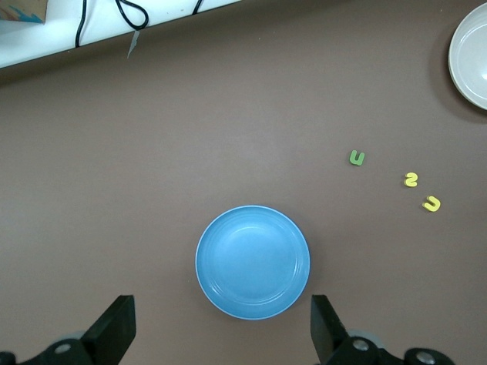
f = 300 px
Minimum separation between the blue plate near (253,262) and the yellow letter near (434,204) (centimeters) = 21.8
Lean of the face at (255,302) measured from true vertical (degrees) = 75
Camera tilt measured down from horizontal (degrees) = 87
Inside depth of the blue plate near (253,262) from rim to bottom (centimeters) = 1.4
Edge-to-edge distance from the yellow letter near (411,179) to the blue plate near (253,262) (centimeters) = 20.3
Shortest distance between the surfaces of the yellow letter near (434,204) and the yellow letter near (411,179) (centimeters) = 2.9
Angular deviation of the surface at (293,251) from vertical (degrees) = 74
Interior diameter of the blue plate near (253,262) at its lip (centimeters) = 18.6
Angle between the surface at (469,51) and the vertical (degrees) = 88
